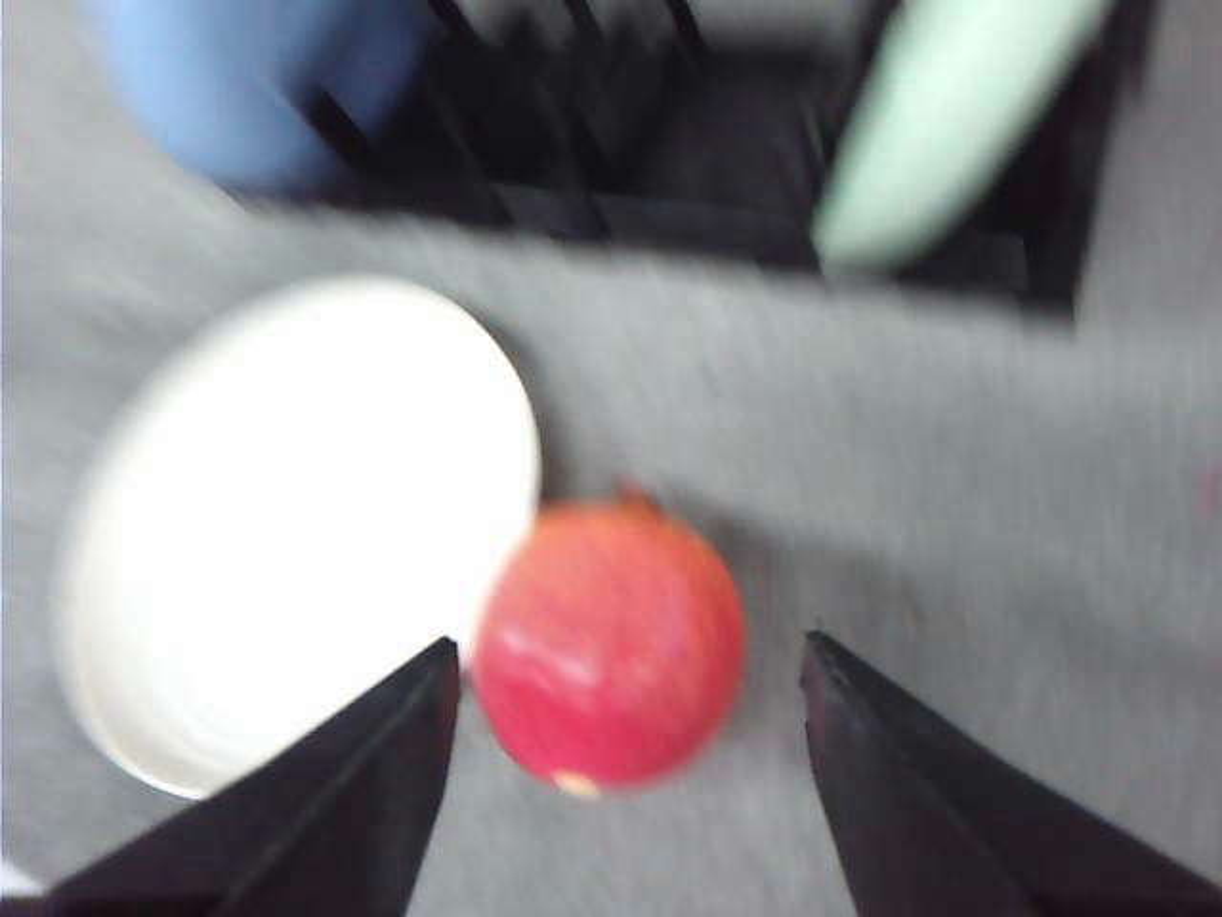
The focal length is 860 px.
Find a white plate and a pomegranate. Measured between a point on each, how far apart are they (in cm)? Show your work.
White plate: pixel (312, 495), depth ~ 35.1 cm
Pomegranate: pixel (608, 640), depth ~ 21.0 cm
Offset in the image plane ~ 12.7 cm
Depth offset = 35.1 - 21.0 = 14.1 cm
Distance = sqrt(offset in the image plane**2 + depth offset**2) = sqrt(12.7**2 + 14.1**2) = 19.0 cm
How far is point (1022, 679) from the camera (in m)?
0.24
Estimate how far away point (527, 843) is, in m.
0.27
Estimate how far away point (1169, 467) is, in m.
0.25
